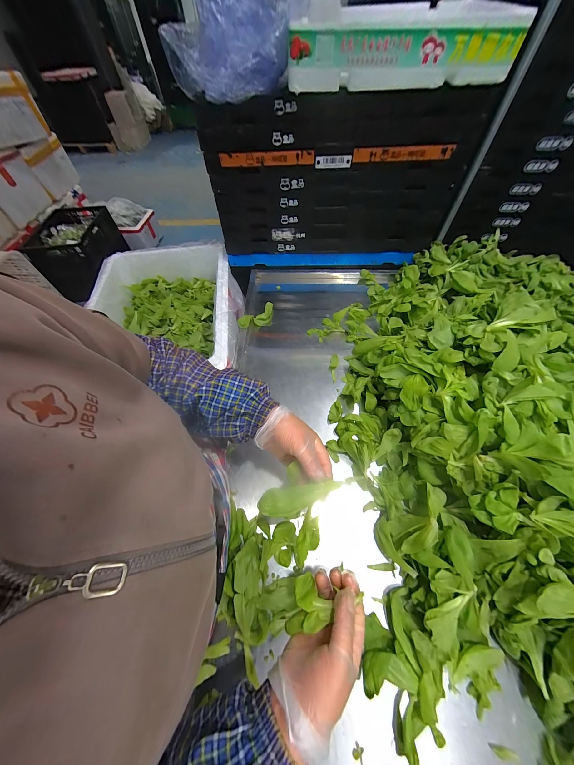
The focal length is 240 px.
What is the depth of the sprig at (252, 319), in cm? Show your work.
Edge pixels: (238, 326), (273, 307)
Actual size ≈ 10.8 cm
Size in the image = √((273 − 238)² + (326 − 307)²) = 40 px
Depth = focal length × actual size ÷ size in the image = 240 × 10.8 ÷ 40 = 64.8 cm
